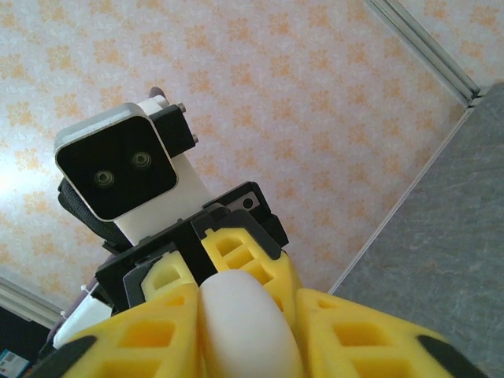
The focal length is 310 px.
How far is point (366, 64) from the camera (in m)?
0.733
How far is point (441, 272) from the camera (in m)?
0.513
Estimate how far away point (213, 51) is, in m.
0.673
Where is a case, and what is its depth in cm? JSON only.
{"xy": [248, 327], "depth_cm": 6.9}
